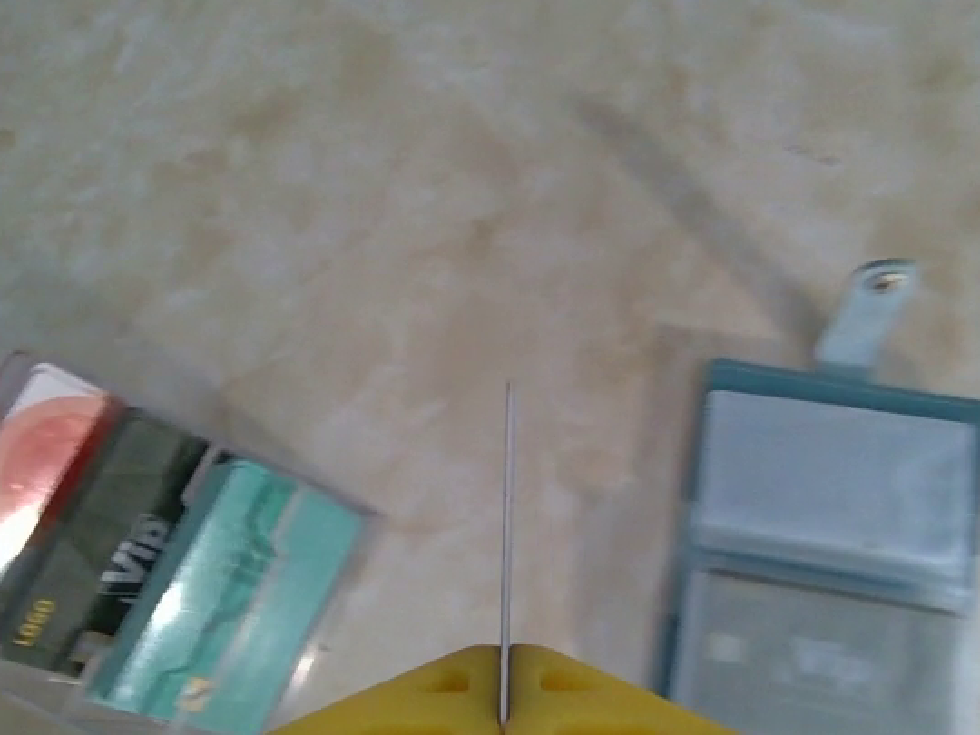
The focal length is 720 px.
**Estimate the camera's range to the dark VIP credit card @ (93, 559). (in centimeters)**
24

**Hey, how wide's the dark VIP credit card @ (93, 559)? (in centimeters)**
3

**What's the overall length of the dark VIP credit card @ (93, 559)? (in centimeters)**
9

